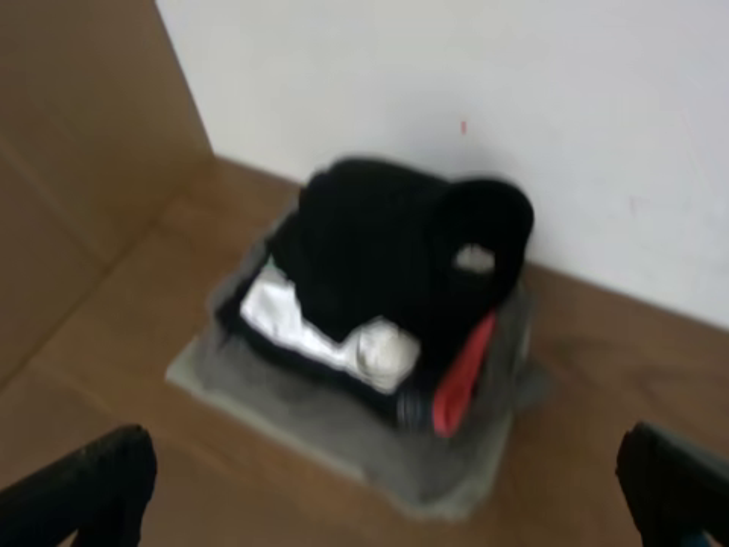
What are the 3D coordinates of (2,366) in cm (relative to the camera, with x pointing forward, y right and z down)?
(52.8, -37.6, 9.7)

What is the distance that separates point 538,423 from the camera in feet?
1.608

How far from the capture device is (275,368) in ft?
1.556

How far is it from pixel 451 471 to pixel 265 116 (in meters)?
0.449

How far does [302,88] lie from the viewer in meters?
0.539

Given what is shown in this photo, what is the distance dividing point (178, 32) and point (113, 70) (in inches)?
3.39

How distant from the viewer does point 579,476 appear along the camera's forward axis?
45.9 centimetres

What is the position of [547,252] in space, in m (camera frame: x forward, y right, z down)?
(0.579, 0.219, -0.025)

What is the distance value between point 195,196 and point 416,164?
0.312m

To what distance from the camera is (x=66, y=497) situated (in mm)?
72

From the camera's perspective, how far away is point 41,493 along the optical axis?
0.224 feet

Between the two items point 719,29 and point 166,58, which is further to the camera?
point 166,58

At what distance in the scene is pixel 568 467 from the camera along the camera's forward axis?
1.524ft

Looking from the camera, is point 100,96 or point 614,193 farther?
point 100,96

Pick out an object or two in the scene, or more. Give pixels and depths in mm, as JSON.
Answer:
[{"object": "white wall", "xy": [585, 137], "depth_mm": 439}, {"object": "white garment", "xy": [274, 307], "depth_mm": 466}, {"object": "brown board", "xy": [5, 181], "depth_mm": 457}, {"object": "black T-shirt", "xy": [401, 249], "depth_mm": 441}, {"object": "folded grey-olive garment", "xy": [354, 441], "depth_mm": 430}]

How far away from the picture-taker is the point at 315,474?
0.473m

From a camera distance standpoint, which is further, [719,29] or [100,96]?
[100,96]

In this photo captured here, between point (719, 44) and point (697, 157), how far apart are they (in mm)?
100
